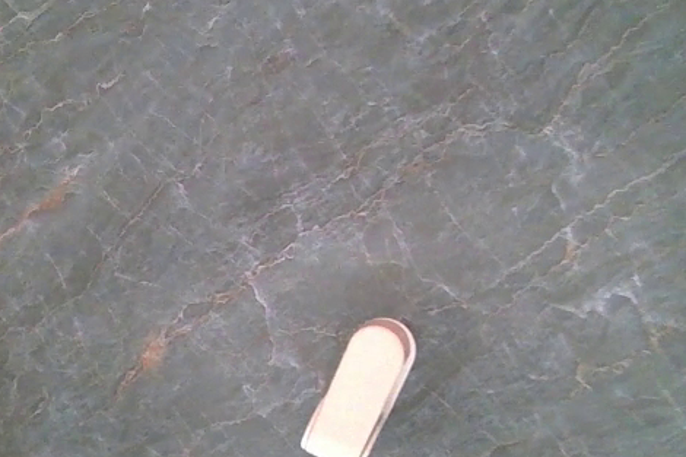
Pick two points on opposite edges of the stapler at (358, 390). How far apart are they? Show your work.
Real span ≈ 2.5 cm
Edges: (332, 377), (391, 406)
Span in the image = √((391 - 332)² + (406 - 377)²) = 66 px
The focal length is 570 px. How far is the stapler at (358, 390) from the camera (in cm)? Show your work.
Depth = focal length · real span / span in the image = 570 · 2.5 / 66 = 21.6 cm
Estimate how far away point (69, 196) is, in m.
0.297
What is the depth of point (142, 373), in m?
0.282
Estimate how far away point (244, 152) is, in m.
0.275
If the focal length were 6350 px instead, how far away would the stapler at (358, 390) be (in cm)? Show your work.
Depth = focal length · real span / span in the image = 6350 · 2.5 / 66 = 240.5 cm
